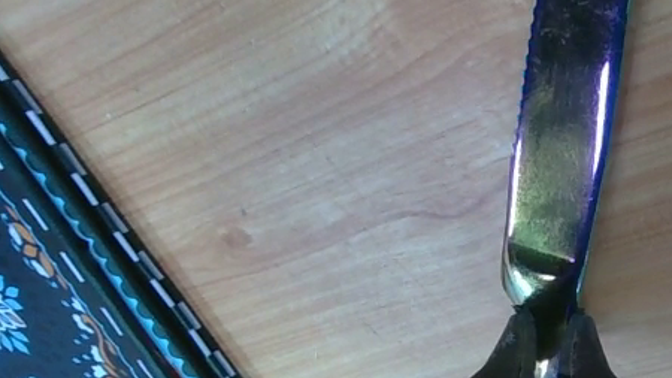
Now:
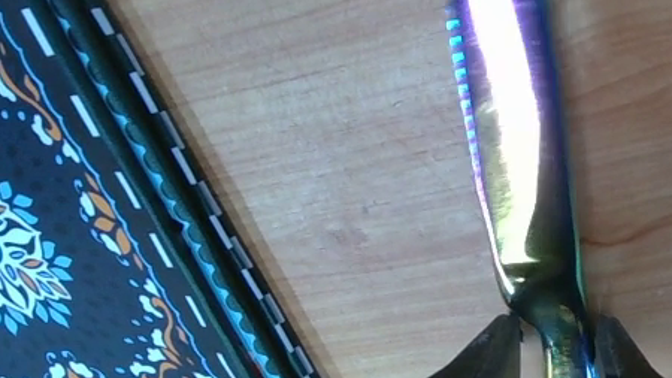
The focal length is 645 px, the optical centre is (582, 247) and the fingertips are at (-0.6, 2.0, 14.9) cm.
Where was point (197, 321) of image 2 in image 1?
[116, 331]
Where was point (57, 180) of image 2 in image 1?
out of view
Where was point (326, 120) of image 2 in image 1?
[194, 132]
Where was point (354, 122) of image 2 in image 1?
[216, 130]
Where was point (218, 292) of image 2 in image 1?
[128, 301]
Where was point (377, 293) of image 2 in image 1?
[272, 291]
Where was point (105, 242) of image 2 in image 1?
[35, 268]
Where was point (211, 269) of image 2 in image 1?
[119, 280]
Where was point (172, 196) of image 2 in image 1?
[76, 216]
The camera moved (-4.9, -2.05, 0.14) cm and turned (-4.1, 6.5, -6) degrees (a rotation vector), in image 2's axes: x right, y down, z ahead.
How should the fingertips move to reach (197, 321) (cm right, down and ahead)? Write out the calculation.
Same point in image 1: (116, 331)
Lens distortion: small
Without the rotation = (116, 331) rotated by (4.1, -6.5, 6) degrees = (-8, 233)
Disparity in x = -8 - 197 = -205 px
Pixels from centre = -8 - 582 = -590 px
Depth = (focal length * move right - pixels from centre * move ahead) / disparity = (645 * (-4.9) - (-590) * 0.14) / (-205) = (-3160.5 - (-82.6)) / (-205) = -3077.9 / (-205) = 15.0 cm
Right of the camera = (x - centre x) * depth / focal length = (197 - 582) * 15.0 / 645 = -9.0 cm
Down from the camera = (y - centre y) * depth / focal length = (321 - 247) * 15.0 / 645 = 1.7 cm
Offset = (right, down, depth) - fingertips = (-9.0, 1.7, 15.0) - (-0.6, 2.0, 14.9) = (-8.4, -0.3, 0.1) cm
Between the fingers? no
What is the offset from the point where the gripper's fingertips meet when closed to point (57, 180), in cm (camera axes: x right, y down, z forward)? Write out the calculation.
Same point in image 1: out of view, so can't triangulate
Depth by eye ≈ 14.1 cm
Right of the camera = (x - centre x) * depth / focal length = (57 - 582) * 14.1 / 645 = -11.5 cm
Down from the camera = (y - centre y) * depth / focal length = (180 - 247) * 14.1 / 645 = -1.5 cm
Offset = (right, down, depth) - fingertips = (-11.5, -1.5, 14.1) - (-0.6, 2.0, 14.9) = (-10.9, -3.5, -0.8) cm
Between the fingers? no
